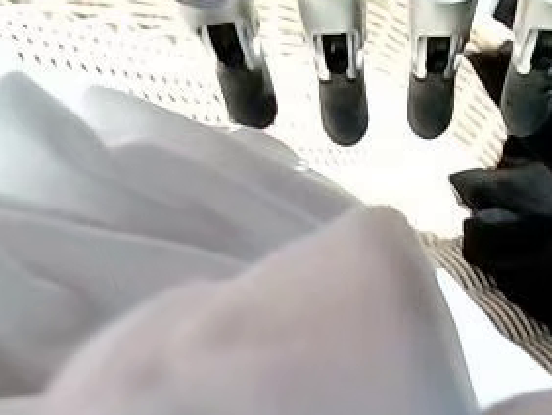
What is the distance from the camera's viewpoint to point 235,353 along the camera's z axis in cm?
7.8

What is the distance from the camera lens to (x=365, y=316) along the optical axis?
7.6 centimetres

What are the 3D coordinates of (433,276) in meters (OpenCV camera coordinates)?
(0.022, 0.009, 0.080)

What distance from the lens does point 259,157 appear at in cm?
16.1

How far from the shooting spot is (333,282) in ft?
0.27

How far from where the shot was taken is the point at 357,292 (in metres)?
0.08

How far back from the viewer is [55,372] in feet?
0.34

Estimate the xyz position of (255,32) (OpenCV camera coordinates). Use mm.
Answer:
(-4, -37, 138)

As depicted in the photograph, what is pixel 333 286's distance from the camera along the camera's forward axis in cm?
8.0

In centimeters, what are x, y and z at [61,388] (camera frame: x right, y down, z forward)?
(-2.9, 2.5, 8.4)

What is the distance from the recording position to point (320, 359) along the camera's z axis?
0.07 meters

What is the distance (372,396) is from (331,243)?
0.03m

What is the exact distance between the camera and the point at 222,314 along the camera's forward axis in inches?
3.28

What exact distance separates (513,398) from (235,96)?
9.4 cm
